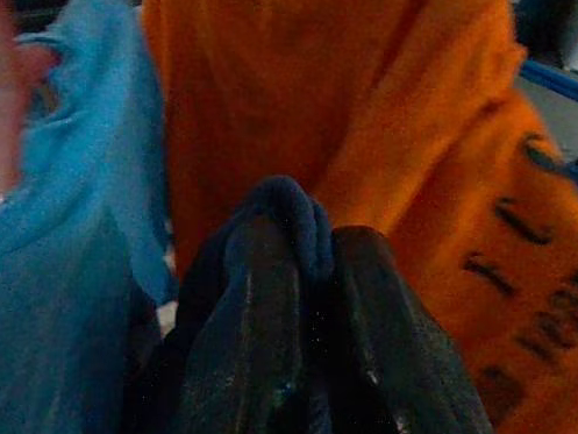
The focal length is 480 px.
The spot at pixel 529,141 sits 16.8 centimetres from the camera.
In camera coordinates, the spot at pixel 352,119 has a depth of 20.2 centimetres.
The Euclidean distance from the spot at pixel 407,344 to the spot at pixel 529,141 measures 13.3 centimetres.
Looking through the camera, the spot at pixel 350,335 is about 6.5 centimetres away.
